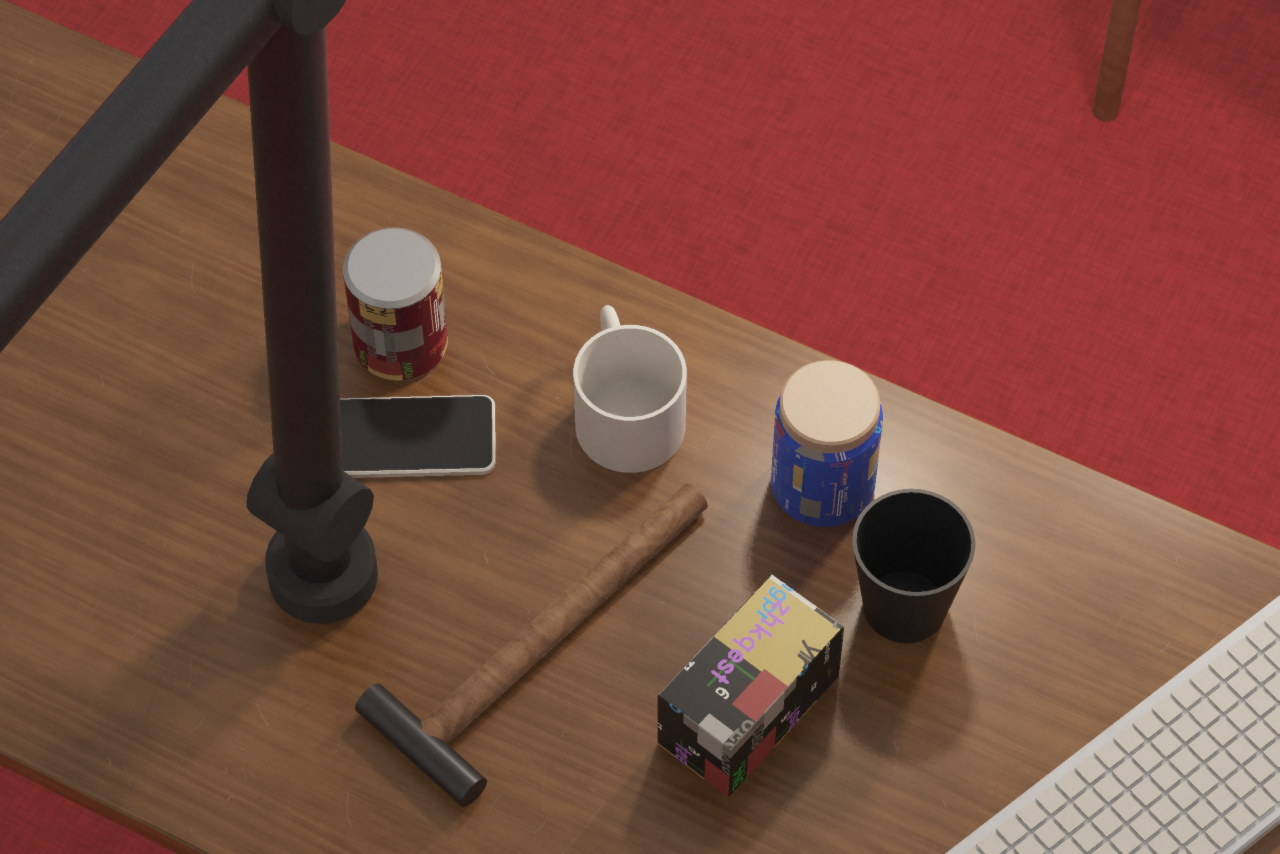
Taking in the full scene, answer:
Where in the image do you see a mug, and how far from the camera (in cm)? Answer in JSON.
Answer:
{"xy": [629, 396], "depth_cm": 253.7}

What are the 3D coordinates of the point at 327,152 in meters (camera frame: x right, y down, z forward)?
(-0.194, -0.170, 2.037)

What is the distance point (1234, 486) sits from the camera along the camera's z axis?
10.569ft

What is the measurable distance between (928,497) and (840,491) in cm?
7.7

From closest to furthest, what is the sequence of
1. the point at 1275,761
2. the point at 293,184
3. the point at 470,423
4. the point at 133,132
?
1. the point at 133,132
2. the point at 293,184
3. the point at 1275,761
4. the point at 470,423

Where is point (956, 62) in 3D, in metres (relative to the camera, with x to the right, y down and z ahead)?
(0.337, -0.388, 3.495)

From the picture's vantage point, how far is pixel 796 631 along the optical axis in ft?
7.693

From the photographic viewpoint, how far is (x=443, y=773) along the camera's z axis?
7.702 ft

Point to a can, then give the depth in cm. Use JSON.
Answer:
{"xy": [396, 303], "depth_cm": 245.7}

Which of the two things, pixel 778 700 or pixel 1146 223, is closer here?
pixel 778 700

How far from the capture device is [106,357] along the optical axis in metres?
2.561

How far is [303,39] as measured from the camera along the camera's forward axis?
1932 mm

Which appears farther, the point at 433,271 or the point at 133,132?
the point at 433,271

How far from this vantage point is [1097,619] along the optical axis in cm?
243.9

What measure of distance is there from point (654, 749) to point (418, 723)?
172mm

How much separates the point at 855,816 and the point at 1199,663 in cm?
28.1

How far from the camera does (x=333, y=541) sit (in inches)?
92.34

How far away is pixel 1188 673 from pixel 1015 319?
3.180ft

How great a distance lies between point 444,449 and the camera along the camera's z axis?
2.507m
